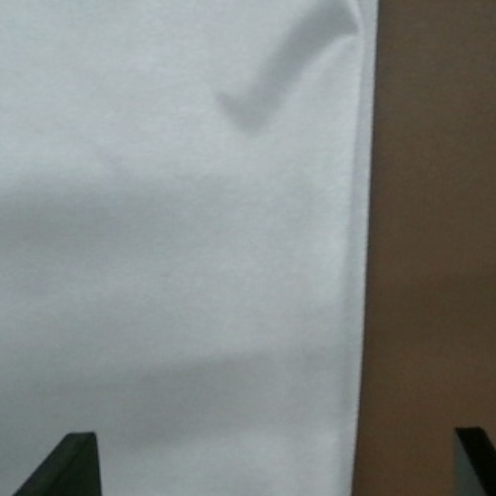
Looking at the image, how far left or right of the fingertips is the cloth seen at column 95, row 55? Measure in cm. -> 7.8 cm to the left
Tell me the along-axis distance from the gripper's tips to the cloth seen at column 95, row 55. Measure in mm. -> approx. 91 mm
